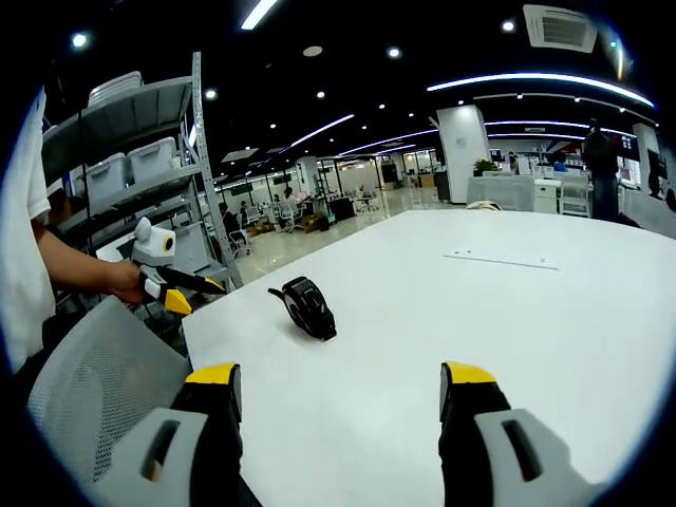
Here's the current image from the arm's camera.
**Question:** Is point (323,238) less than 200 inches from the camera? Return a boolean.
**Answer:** True

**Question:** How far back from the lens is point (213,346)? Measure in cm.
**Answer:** 35.1 centimeters

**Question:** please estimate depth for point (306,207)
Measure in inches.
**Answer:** 203.5 inches

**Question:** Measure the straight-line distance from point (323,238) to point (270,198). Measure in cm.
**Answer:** 246.2 centimeters

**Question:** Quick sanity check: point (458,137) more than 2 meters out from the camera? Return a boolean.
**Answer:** True

